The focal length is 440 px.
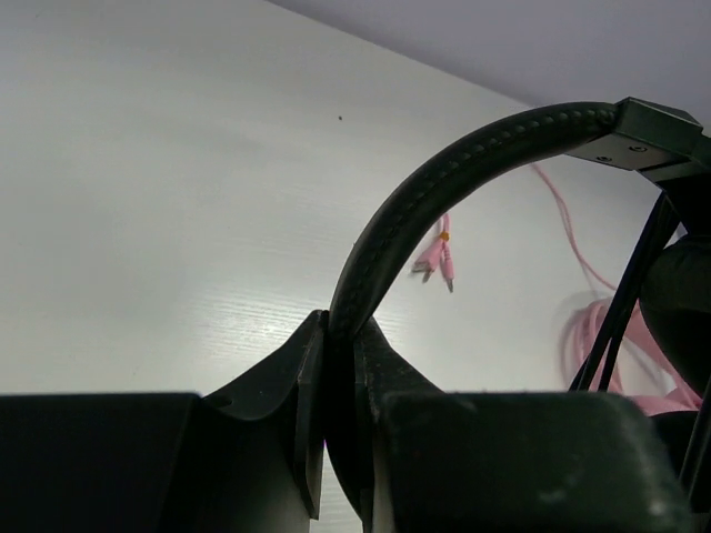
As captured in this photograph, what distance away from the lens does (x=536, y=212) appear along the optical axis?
559 mm

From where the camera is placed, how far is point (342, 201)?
1.428 feet

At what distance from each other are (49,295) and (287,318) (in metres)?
0.172

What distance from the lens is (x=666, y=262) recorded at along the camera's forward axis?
0.143 m

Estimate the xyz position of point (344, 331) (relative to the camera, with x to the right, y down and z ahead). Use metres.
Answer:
(-0.004, 0.016, 0.116)

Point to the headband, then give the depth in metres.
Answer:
(444, 189), 0.110 metres

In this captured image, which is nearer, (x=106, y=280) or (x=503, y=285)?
(x=106, y=280)

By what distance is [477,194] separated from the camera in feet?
1.717

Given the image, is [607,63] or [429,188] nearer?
[429,188]

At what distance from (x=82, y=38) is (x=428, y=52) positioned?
384mm

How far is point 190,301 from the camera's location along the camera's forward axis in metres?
0.342

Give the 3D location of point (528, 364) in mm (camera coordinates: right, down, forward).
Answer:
(184, 100, 470)

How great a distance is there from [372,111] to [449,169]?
16.30 inches

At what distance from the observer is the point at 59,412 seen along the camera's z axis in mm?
34

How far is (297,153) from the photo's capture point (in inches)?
16.97

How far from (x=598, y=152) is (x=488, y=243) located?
0.386 m

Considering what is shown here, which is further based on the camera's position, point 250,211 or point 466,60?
point 466,60

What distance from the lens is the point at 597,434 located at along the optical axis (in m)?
0.032
